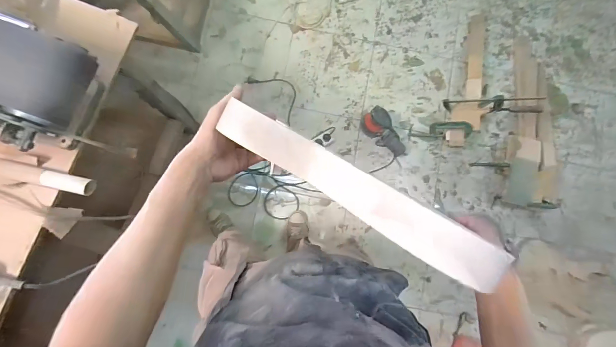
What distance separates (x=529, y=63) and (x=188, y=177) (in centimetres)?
160.9

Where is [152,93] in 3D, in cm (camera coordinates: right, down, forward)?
(-49.8, -25.5, 96.0)

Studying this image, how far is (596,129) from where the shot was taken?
132.4 centimetres

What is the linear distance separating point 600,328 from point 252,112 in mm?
1805

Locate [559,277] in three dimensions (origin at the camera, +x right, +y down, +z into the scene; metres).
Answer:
(1.142, 0.473, 1.355)

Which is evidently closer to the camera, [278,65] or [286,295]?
[286,295]

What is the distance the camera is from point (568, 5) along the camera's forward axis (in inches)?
50.81

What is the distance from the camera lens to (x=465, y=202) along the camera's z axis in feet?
4.574

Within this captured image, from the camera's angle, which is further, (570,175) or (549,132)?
(570,175)

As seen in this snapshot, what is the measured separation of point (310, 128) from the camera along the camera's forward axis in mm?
1361

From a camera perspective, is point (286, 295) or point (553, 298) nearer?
point (286, 295)

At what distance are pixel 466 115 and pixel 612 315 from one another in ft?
3.653

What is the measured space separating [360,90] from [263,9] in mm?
599

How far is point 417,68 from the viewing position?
1409 mm

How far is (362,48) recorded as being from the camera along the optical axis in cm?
142.5

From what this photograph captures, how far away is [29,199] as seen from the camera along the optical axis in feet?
2.012

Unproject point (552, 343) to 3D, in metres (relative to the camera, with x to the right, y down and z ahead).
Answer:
(1.082, 0.751, 1.324)

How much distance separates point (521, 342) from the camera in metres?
0.384

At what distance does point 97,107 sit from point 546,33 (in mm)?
1754

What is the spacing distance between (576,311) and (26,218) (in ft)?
6.401

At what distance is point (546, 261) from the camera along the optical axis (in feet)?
4.473

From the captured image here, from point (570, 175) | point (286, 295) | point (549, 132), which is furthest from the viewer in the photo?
point (570, 175)

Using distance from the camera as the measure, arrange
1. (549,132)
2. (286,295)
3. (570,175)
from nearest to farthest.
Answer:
(286,295) → (549,132) → (570,175)
